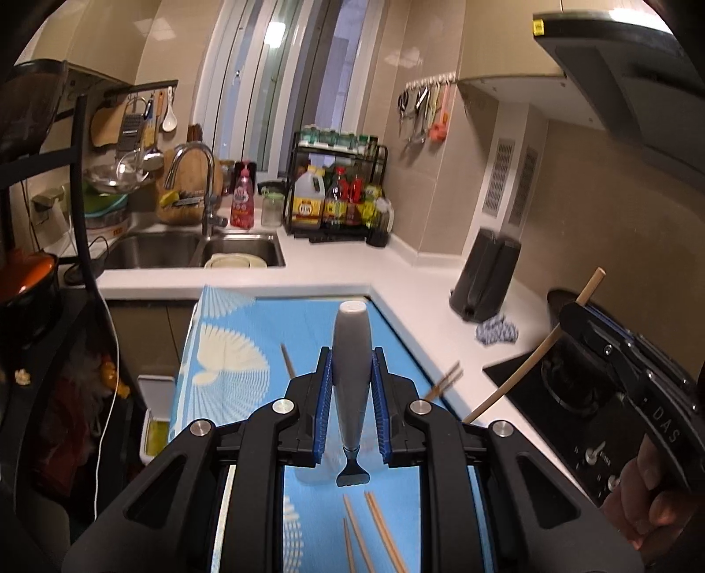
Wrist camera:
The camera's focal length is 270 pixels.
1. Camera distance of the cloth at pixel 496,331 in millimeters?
631 millimetres
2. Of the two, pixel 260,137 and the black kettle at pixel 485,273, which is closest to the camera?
the black kettle at pixel 485,273
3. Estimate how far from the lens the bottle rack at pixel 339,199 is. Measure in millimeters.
1065 millimetres
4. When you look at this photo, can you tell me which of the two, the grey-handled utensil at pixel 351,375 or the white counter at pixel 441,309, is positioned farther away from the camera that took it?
the white counter
